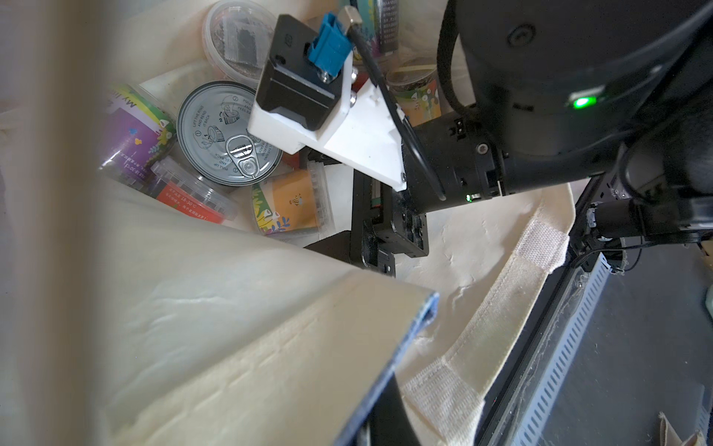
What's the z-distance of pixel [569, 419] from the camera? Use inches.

Its depth is about 15 in.

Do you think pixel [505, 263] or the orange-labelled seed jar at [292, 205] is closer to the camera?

It's pixel [505, 263].

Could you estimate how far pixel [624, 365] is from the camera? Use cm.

44 cm.

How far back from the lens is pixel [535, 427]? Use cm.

Roughly 35 cm from the viewpoint.

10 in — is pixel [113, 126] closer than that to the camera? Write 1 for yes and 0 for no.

1

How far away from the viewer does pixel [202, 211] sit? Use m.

About 0.19 m from the camera.

